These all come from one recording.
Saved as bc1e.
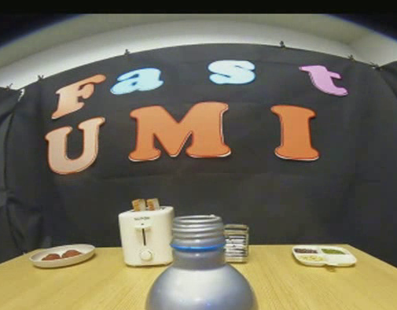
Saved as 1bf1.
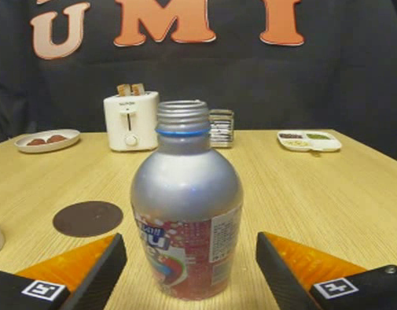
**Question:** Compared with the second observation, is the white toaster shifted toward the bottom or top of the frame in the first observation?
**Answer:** bottom

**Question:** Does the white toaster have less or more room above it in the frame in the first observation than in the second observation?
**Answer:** more

